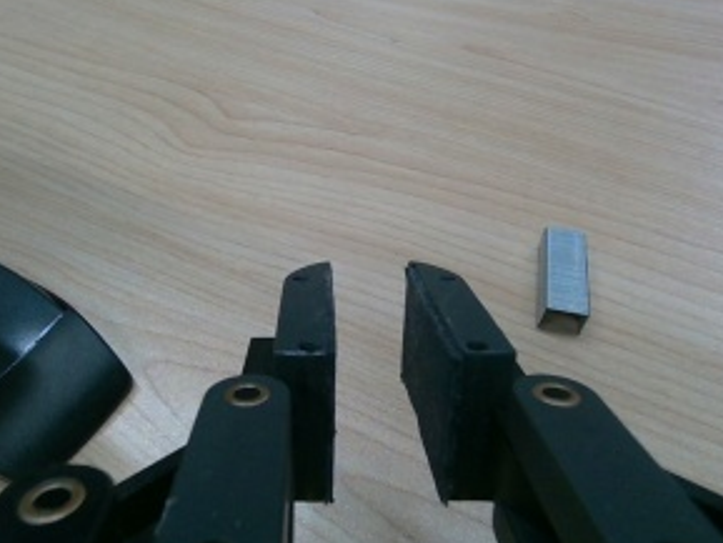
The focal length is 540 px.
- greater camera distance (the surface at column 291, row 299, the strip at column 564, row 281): strip at column 564, row 281
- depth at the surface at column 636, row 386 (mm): 156
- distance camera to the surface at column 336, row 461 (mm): 139
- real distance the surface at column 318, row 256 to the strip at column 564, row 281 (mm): 78
